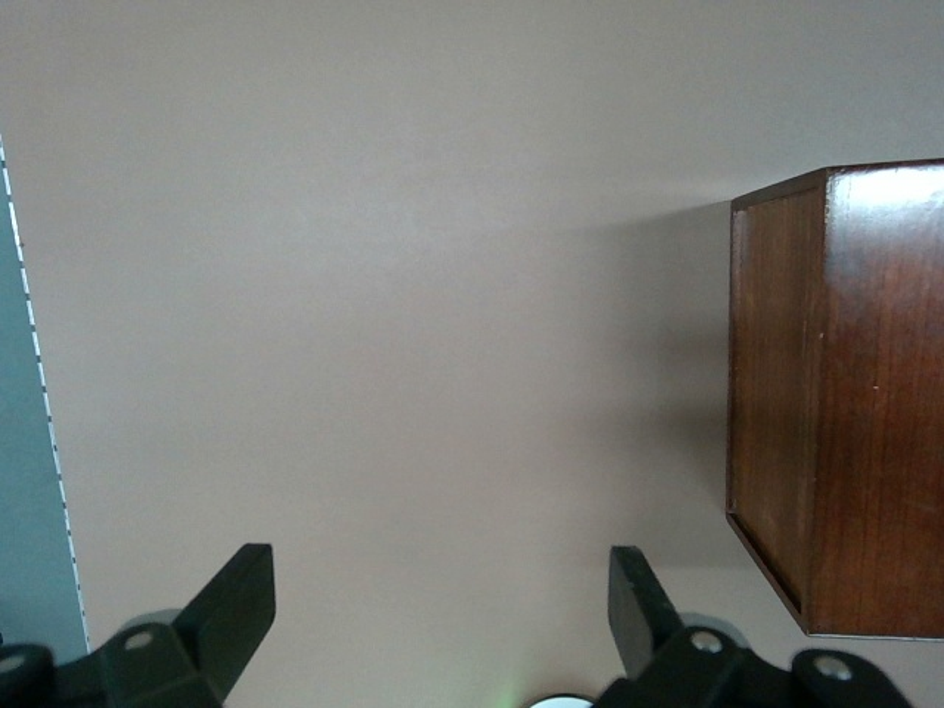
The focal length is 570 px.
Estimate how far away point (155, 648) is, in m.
0.10
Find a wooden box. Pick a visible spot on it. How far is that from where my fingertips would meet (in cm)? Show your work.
Where the fingertips would meet: at (440, 576), depth ~ 16.4 cm
Wooden box: at (837, 247), depth ~ 38.3 cm
Ahead = object depth - fingertip depth = 38.3 - 16.4 = 21.9 cm
Right of the fingertips ~ 25.4 cm
Down from the fingertips ~ -13.9 cm
Total distance = sqrt(ahead**2 + right**2 + down**2) = sqrt(21.9**2 + 25.4**2 + (-13.9)**2) = 36.3 cm
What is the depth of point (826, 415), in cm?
40.1
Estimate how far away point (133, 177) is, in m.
0.66
